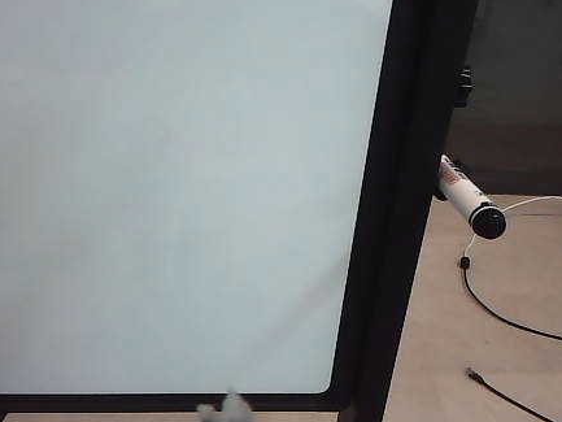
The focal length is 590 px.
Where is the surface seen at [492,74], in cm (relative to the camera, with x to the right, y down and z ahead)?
(72.5, -46.8, 203.2)

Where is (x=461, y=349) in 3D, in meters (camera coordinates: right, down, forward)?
(0.437, 0.336, 1.444)

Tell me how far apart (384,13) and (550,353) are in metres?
1.407

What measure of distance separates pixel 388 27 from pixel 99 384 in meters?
0.277

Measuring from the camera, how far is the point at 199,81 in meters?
0.290

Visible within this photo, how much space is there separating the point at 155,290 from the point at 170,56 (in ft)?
0.457

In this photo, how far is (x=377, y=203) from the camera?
1.074 feet

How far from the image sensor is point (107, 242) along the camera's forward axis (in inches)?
13.00

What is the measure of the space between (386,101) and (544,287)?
5.299 ft

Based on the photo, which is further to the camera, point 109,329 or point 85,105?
point 109,329

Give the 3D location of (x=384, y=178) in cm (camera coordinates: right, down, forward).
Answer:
(5.6, -1.8, 31.9)

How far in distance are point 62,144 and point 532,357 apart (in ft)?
4.614

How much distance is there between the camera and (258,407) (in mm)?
394

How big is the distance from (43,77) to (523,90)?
2.059m

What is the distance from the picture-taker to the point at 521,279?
68.81 inches

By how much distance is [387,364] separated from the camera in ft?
1.241

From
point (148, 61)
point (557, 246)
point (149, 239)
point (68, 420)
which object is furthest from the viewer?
point (557, 246)

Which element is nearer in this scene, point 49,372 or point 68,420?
point 49,372

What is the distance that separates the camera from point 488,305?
1.620 metres

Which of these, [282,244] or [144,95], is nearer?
[144,95]

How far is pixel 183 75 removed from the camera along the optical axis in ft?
0.946

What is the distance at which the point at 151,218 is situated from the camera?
0.326 meters

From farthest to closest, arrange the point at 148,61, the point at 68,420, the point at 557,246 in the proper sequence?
1. the point at 557,246
2. the point at 68,420
3. the point at 148,61
